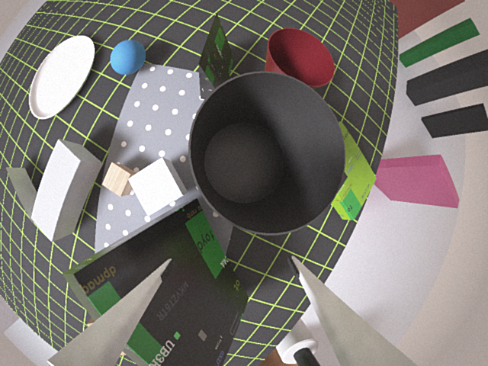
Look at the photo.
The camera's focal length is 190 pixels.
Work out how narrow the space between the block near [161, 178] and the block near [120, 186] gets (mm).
7 mm

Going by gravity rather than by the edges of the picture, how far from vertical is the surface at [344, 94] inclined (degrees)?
90°

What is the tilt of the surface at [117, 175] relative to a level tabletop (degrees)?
0°

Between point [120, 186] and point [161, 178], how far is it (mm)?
65 mm

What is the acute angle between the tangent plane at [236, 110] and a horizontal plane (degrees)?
86°

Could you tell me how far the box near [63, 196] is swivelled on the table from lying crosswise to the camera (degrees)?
56°

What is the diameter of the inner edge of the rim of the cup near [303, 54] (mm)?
97 mm

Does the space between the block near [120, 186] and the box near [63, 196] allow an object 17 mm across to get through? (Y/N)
Y

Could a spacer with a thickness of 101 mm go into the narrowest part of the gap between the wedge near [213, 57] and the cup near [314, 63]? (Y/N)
N

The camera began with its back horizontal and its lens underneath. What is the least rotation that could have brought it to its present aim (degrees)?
11°

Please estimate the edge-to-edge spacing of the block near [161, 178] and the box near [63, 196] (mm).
72 mm

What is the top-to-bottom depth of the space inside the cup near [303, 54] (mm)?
79 mm

